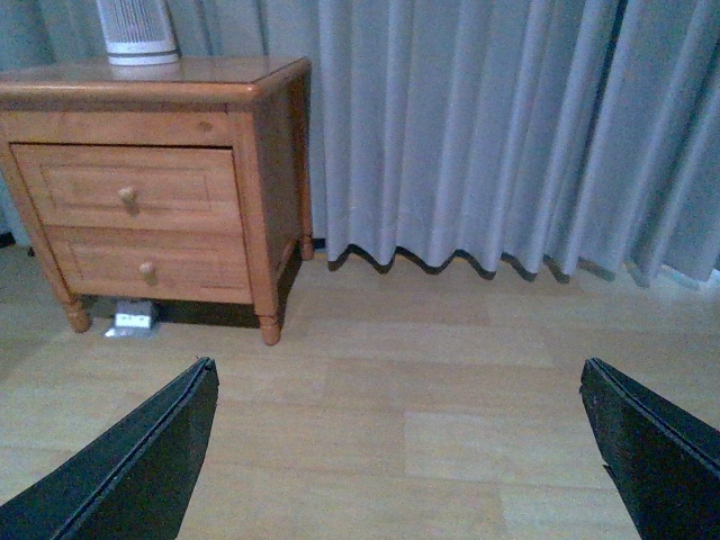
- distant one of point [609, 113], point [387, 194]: Point [387, 194].
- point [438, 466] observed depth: 68.4 centimeters.
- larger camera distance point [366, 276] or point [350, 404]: Point [366, 276].
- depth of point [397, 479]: 66.3 centimeters.
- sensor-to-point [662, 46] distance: 80.7 centimeters.
